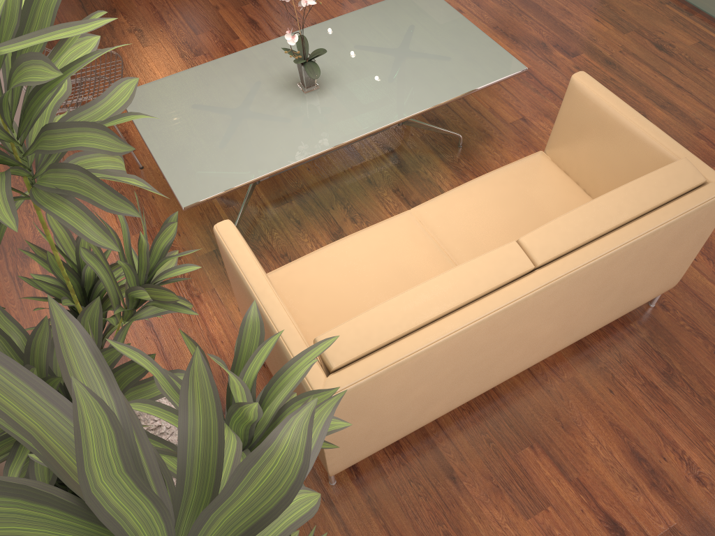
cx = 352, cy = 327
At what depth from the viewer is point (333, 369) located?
75.8 inches

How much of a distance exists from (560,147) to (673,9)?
7.77 ft

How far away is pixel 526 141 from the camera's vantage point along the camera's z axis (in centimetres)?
364

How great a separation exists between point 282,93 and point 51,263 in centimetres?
174

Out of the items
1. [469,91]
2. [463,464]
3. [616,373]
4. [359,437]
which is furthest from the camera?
[469,91]

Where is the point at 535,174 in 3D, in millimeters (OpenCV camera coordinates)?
(860, -719, 2896)

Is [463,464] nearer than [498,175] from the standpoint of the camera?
Yes

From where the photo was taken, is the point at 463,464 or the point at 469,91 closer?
the point at 463,464

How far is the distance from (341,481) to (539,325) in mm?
1017

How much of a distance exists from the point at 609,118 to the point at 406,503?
182 cm

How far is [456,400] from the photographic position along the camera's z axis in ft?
8.05

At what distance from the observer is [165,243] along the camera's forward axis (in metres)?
1.62

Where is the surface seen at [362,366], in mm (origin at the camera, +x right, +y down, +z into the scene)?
(30, 122, 1931)

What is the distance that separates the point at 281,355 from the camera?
206 cm

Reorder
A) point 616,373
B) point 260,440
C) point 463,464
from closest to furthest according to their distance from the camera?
point 260,440 → point 463,464 → point 616,373

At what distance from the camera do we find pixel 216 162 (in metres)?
2.82

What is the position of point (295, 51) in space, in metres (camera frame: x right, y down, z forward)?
(-0.28, -1.33, 2.98)

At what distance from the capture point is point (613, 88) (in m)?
3.88

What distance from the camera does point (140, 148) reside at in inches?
147

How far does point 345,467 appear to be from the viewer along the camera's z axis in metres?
2.39

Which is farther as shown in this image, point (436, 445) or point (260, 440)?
point (436, 445)

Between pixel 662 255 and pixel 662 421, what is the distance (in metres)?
0.73

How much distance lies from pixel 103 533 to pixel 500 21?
15.0 ft
